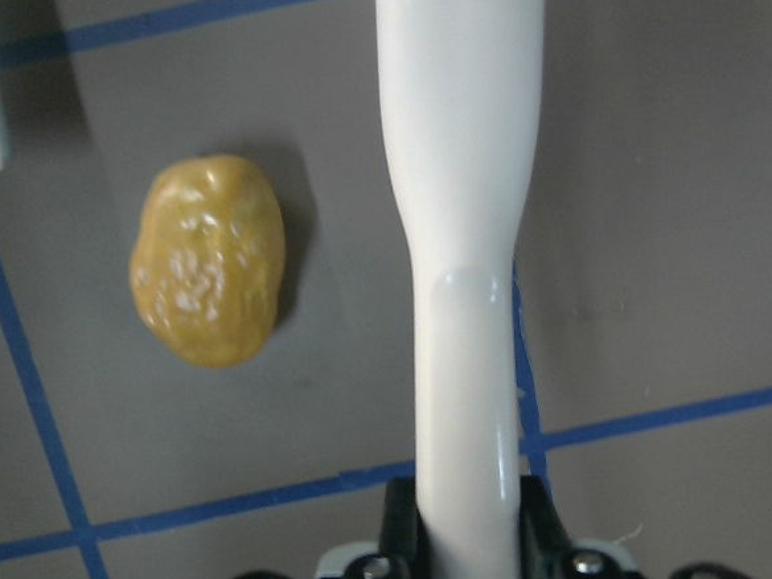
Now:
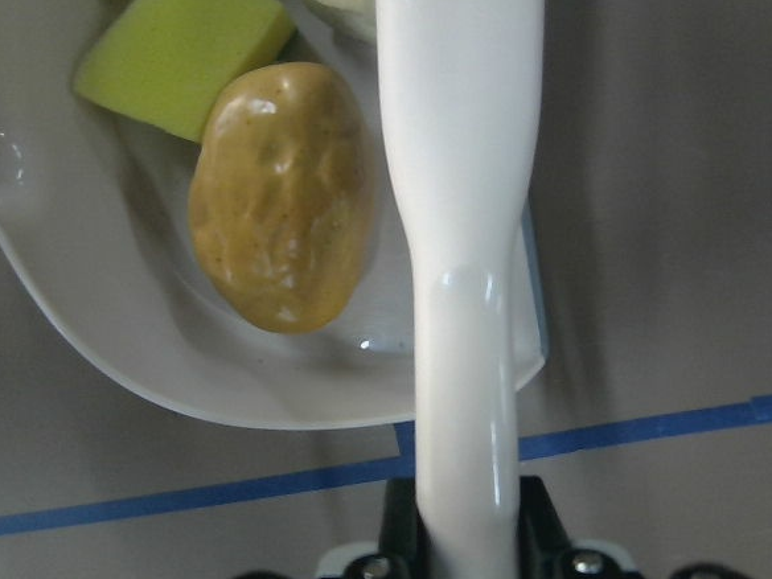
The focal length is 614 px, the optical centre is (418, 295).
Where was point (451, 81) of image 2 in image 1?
moved
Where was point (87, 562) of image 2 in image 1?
out of view
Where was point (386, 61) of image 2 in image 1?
moved
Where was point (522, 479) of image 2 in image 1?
on the gripper
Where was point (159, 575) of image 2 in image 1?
out of view
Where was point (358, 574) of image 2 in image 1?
on the gripper
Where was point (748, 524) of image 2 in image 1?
hidden
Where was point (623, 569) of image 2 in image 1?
on the gripper
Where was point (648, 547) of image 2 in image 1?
out of view
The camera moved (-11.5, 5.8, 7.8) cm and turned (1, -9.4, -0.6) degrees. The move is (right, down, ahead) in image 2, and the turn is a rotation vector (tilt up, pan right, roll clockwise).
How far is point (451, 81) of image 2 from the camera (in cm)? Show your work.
Match in image 1: it moved, so can't triangulate
Estimated depth ≈ 14.4 cm
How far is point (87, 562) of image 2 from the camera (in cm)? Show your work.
Match in image 1: out of view, so can't triangulate
Estimated depth ≈ 29.3 cm
